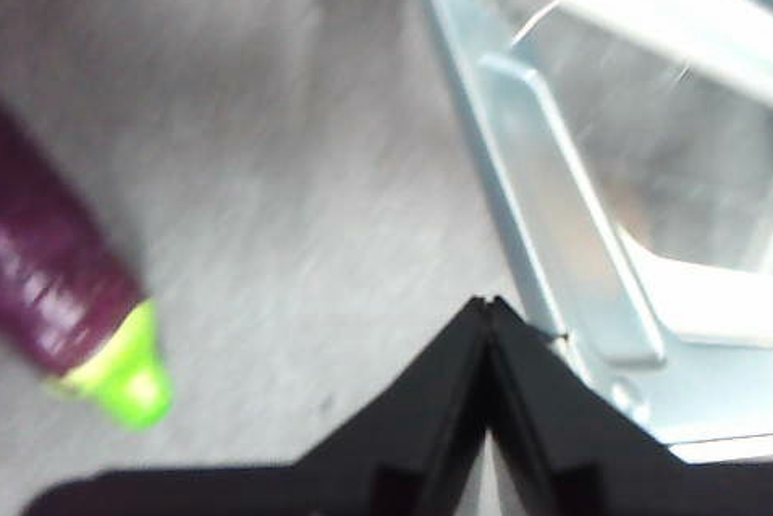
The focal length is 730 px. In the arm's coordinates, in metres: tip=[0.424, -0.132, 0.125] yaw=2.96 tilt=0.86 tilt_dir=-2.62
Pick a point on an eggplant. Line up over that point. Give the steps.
Eggplant: at (41, 272)
Spot straight below the gripper: (231, 326)
Error right in the picture ≈ -0.053 m
Error up in the picture ≈ 0.015 m
Picture right, in the arm's axes = (cos(yaw), sin(yaw)) = (cos(2.96), sin(2.96)) = (-0.984, 0.181)
Picture up, in the arm's axes = (-sin(yaw), cos(yaw)) = (-0.181, -0.984)
Move = error right × picture right + error up × picture up = -0.053 × (-0.984, 0.181) + 0.015 × (-0.181, -0.984) = (0.049, -0.024) m
New position = tip + move = (0.424, -0.132) + (0.049, -0.024) = (0.473, -0.156) m
Length of the move = √(0.049² + (-0.024)²) = 0.055 m
Lined up already (within 0.02 m)? 0.055 ≥ 0.02, so no
